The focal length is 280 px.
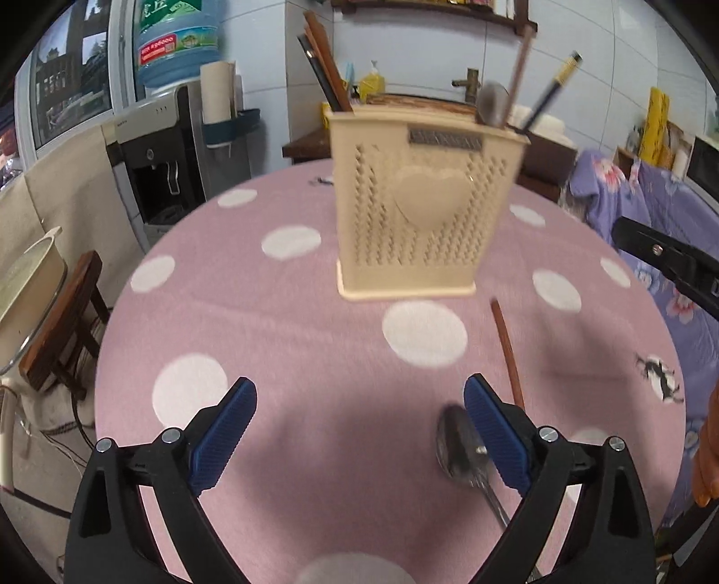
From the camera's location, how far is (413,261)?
8.74 inches

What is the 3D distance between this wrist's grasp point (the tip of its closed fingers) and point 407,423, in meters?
0.065

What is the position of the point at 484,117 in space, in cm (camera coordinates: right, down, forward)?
(10.3, -15.2, 17.3)

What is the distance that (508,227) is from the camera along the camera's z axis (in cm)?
35.7

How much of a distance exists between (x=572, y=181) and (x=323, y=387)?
2.605 feet

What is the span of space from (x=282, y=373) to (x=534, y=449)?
0.170m

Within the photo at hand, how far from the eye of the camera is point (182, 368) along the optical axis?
0.616 feet

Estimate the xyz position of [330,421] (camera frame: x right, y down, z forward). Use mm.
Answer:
(-19, 78, 167)

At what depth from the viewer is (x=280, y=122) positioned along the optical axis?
686 millimetres

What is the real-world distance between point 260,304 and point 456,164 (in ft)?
0.649

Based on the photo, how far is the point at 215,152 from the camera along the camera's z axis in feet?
1.912

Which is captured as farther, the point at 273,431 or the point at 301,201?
the point at 301,201

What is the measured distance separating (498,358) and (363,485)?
0.467 ft

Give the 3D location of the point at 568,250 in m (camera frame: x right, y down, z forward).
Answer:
(0.316, -0.077, 0.327)

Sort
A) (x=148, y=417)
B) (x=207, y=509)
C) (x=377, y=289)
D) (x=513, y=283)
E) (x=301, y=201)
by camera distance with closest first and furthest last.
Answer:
(x=207, y=509), (x=148, y=417), (x=377, y=289), (x=513, y=283), (x=301, y=201)

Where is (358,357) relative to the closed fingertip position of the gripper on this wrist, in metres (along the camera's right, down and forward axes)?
(-0.001, 0.007, 0.073)

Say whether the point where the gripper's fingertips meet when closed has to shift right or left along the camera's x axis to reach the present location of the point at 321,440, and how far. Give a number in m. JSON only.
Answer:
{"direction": "left", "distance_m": 0.024}

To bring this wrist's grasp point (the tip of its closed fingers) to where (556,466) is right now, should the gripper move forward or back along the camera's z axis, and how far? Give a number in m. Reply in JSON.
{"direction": "back", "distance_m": 0.081}

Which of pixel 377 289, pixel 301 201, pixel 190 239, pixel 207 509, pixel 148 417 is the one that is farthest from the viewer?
pixel 301 201

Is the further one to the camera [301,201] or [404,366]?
[301,201]

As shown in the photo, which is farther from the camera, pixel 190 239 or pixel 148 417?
pixel 190 239

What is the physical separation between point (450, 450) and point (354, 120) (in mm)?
201

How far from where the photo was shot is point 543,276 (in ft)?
0.914

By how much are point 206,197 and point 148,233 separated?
30.2 centimetres

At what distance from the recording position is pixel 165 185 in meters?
0.632

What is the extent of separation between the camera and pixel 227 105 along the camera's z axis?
48.4 cm

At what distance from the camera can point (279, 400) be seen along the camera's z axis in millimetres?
176
